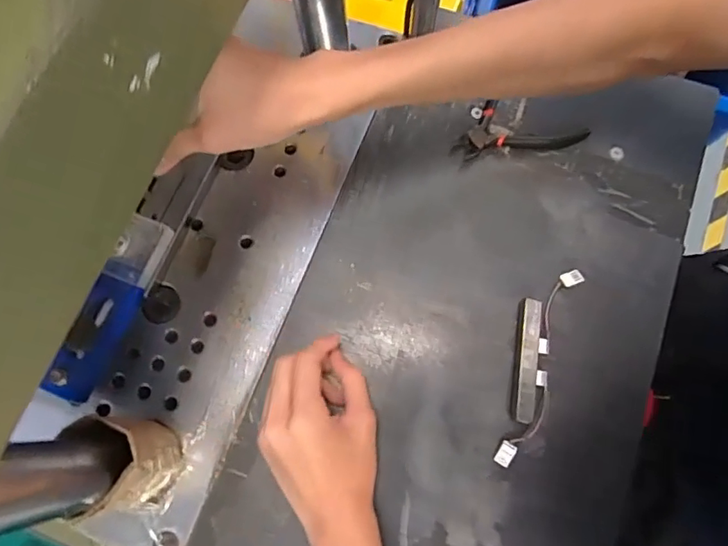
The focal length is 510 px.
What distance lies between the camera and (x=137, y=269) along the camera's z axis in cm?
34.3

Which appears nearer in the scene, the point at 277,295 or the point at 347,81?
the point at 347,81

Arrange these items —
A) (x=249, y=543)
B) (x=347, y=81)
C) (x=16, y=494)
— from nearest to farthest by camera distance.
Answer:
(x=16, y=494) < (x=347, y=81) < (x=249, y=543)

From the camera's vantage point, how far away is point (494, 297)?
435 millimetres

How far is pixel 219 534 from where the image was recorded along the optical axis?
388mm

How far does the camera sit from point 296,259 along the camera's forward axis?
0.45 metres

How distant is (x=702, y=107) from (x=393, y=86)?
1.170 feet

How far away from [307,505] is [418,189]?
28.0 centimetres

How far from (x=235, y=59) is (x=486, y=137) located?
0.802 feet

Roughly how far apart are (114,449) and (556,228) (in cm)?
38.6

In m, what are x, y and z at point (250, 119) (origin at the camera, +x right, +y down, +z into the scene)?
(-0.073, -0.099, 0.327)

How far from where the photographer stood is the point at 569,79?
36.7 cm

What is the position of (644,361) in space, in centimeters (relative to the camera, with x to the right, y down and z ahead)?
(23.1, 7.3, 41.7)

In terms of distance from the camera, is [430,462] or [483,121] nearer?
[430,462]

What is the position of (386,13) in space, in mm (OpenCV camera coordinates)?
(28, -313, 610)

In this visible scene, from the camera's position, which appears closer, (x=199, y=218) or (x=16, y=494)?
(x=16, y=494)

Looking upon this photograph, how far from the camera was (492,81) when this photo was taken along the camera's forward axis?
359 millimetres

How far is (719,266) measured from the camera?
2.043ft

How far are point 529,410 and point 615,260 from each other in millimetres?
154

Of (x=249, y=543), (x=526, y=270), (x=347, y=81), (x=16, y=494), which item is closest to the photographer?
(x=16, y=494)

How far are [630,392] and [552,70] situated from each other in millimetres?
260

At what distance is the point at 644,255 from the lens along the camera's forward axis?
44.1 cm

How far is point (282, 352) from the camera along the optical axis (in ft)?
1.38
